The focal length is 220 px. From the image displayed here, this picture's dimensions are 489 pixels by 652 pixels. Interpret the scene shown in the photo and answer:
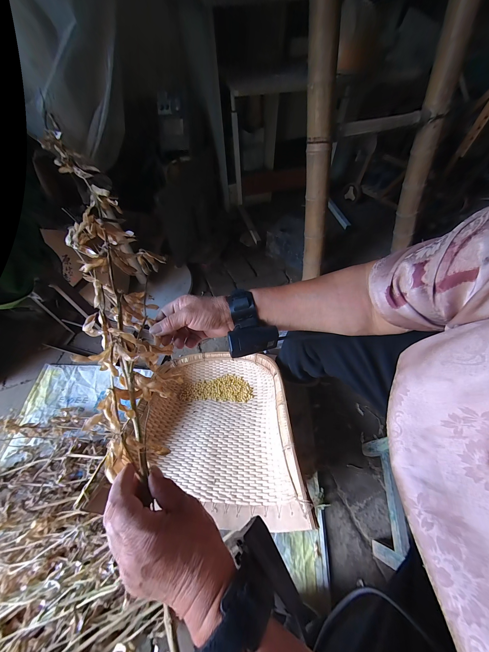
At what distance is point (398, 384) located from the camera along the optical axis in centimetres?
22.8

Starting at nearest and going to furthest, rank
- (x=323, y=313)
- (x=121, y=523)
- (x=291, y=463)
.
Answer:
1. (x=121, y=523)
2. (x=323, y=313)
3. (x=291, y=463)

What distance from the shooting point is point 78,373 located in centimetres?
79.9

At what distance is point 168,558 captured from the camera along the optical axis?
17.3 centimetres

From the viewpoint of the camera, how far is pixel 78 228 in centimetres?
32.1

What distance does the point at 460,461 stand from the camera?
0.626ft

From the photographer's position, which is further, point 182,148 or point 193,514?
point 182,148

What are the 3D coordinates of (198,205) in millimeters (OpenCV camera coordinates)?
(-254, -661, 1192)

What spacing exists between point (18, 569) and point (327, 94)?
1366mm

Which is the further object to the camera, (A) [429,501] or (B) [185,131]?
(B) [185,131]

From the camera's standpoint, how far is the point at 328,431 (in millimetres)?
668

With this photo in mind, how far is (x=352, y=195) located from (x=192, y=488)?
159.3 centimetres

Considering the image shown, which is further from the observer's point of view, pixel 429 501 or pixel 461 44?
pixel 461 44

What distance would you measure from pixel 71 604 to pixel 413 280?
0.872m

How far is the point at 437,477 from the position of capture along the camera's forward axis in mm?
196

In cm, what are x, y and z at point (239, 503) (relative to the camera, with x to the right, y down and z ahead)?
(-1.2, 39.7, 48.5)

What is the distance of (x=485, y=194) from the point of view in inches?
48.78

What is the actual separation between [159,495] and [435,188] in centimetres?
143.3

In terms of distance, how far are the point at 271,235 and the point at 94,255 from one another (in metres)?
0.814

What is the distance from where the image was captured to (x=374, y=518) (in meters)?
0.558

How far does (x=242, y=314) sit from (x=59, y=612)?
0.740 metres

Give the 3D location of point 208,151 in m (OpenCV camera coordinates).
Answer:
(-0.183, -0.876, 1.089)

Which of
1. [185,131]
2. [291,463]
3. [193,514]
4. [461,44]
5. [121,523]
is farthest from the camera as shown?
[185,131]
